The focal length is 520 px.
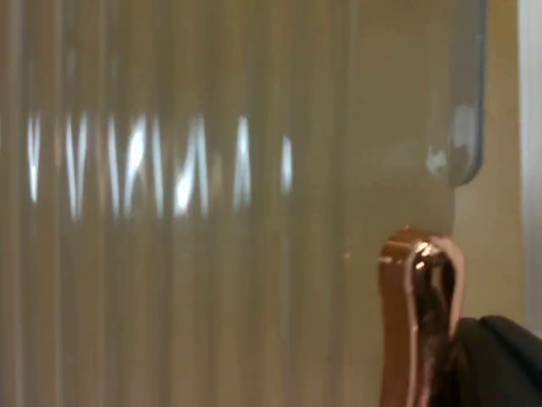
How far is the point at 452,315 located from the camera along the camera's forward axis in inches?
4.44

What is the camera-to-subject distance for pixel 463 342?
0.106m

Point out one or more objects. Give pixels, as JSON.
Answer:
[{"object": "ribbed lid", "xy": [187, 204]}]

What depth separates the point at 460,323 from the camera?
0.373 feet
